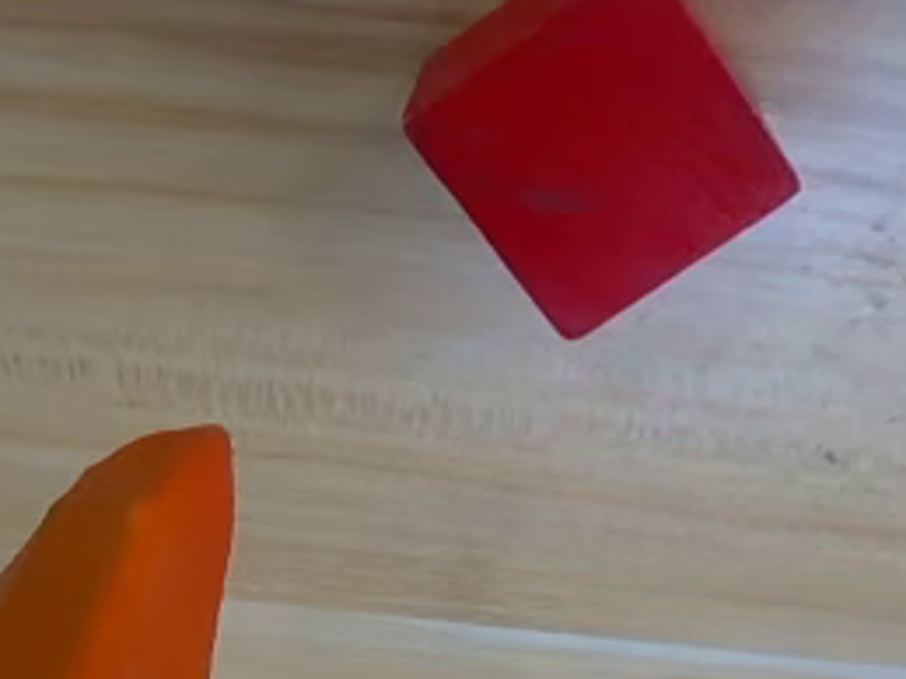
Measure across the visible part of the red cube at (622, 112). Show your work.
Real size ~ 4.0 cm
Opposite edges: (468, 216), (718, 49)
Size in the image = sqrt((718 - 468)**2 + (216 - 49)**2) = 301 px
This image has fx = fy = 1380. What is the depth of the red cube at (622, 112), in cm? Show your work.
Depth = focal length * real size / size in the image = 1380 * 4.0 / 301 = 18.3 cm
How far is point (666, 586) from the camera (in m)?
0.26
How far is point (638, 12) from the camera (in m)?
0.18
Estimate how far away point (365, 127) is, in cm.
22.5
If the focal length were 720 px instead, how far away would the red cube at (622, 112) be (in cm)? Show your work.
Depth = focal length * real size / size in the image = 720 * 4.0 / 301 = 9.6 cm
